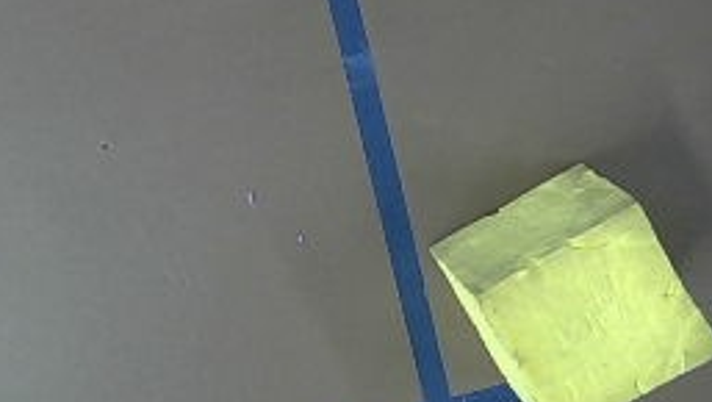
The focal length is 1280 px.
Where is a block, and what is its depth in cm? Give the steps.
Pixel: (569, 286)
Edges: (518, 199), (634, 398)
Size in pixels = sqrt((634 - 518)^2 + (398 - 199)^2) = 230 px
Actual size: about 7.7 cm
Depth = focal length * actual size / size in pixels = 1280 * 7.7 / 230 = 42.9 cm
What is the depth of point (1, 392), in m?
0.466
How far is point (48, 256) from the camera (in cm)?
45.5
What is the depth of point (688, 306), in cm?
40.3
